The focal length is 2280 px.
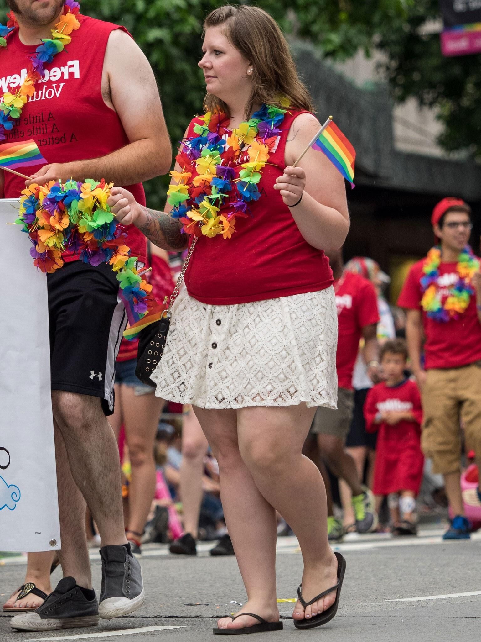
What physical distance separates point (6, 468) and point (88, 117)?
129cm

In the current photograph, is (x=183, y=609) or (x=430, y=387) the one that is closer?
(x=183, y=609)

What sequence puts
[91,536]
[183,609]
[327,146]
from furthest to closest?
[91,536], [183,609], [327,146]

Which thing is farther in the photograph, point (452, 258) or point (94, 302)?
point (452, 258)

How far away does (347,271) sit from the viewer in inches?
726

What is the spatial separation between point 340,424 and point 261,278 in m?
9.30

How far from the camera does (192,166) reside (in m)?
7.86

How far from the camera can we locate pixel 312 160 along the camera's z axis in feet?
24.3

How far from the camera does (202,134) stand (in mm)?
7859

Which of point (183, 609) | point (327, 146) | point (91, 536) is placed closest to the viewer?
point (327, 146)

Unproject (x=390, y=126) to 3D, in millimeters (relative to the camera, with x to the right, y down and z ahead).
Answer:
(2659, -3441, 40375)

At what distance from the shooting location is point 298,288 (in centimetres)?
737

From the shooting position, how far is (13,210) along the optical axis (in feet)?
25.2

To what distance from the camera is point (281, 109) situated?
7.61 m

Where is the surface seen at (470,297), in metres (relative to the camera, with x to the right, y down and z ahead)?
(1.65, -0.16, 16.33)

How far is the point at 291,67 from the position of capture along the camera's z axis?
7.84 metres

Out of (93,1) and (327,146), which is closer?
(327,146)

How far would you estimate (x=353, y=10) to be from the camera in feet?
86.3

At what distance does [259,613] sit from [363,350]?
1184 centimetres

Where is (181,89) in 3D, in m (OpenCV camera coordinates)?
(-0.59, -2.31, 22.72)

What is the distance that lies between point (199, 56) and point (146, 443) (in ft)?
33.7

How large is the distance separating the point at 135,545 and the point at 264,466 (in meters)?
6.03

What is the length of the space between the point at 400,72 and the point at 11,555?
27569mm
